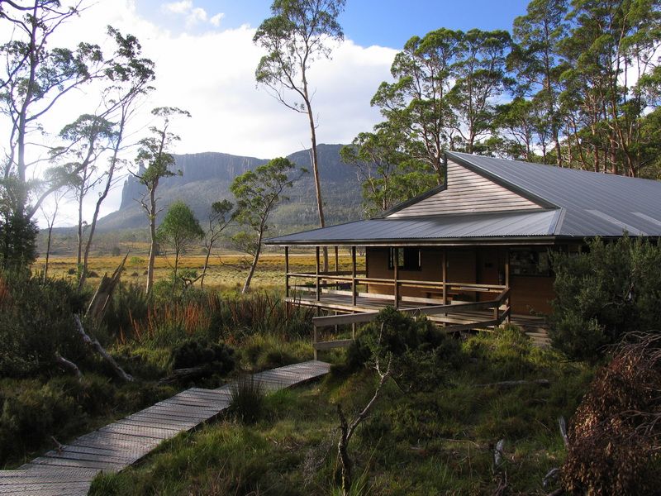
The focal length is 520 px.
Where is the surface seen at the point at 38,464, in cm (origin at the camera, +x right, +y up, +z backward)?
(-277, -205, -493)

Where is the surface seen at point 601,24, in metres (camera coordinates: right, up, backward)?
(17.06, 14.05, -32.69)

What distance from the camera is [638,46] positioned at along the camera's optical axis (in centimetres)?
2986

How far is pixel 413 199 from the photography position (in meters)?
18.7

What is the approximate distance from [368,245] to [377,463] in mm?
10642

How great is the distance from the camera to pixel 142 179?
3100 centimetres

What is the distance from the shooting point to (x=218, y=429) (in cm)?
569

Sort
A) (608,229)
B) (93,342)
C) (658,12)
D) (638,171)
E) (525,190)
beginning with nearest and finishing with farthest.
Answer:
1. (93,342)
2. (608,229)
3. (525,190)
4. (658,12)
5. (638,171)

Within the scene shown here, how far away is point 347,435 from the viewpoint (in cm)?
425

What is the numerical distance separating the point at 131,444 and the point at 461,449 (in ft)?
11.1

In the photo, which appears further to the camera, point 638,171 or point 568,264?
point 638,171

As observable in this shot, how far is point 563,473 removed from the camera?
369cm

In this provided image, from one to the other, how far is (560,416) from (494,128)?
31.1m

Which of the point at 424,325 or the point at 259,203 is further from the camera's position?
the point at 259,203

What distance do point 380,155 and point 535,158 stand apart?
13.1 m

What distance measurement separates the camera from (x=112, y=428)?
19.3ft

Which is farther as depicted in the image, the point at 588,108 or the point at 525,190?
the point at 588,108

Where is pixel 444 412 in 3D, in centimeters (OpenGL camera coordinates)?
(137, -197, -625)

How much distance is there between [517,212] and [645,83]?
22.6 metres

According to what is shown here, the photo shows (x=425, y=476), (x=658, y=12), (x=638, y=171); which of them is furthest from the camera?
(x=638, y=171)

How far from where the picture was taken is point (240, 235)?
32.4 metres

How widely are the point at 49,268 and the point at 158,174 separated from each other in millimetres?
28365

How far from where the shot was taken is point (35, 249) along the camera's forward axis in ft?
64.5
